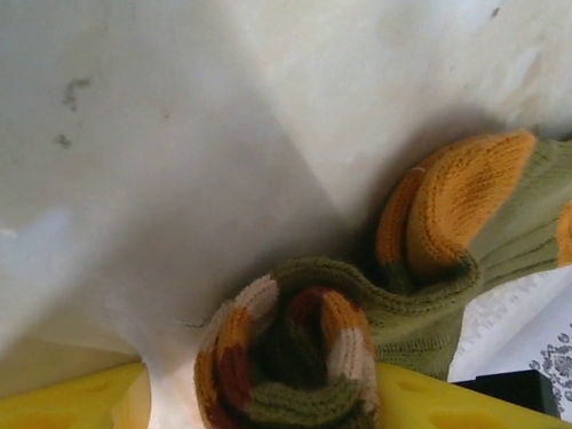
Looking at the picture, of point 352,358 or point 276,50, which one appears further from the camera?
point 352,358

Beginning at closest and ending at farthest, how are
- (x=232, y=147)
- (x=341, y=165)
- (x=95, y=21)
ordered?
1. (x=95, y=21)
2. (x=232, y=147)
3. (x=341, y=165)

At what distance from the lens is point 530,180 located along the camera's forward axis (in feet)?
0.464

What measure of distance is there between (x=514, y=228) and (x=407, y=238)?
0.070m

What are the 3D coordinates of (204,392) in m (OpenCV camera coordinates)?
(-0.014, 0.032, 0.078)

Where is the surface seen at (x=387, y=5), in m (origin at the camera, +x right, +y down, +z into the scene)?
(0.015, -0.031, 0.069)

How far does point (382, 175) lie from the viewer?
102 mm

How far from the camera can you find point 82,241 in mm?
59

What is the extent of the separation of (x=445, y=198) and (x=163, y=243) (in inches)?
2.60

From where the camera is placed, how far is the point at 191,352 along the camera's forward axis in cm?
9.8

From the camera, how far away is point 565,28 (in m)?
0.114

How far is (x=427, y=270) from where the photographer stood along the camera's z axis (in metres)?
0.106

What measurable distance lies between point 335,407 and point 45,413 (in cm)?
4.7

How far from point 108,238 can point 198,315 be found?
34 millimetres

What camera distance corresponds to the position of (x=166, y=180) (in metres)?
0.062

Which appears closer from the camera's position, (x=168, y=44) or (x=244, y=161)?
(x=168, y=44)

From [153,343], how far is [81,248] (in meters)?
0.033

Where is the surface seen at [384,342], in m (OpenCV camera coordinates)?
(0.024, 0.031, 0.111)

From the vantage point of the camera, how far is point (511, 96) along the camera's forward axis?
0.120 meters

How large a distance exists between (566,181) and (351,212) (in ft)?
0.278

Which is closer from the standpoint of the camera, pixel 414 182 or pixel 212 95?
pixel 212 95

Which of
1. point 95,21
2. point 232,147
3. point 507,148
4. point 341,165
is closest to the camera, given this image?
point 95,21

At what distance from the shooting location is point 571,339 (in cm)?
69.4
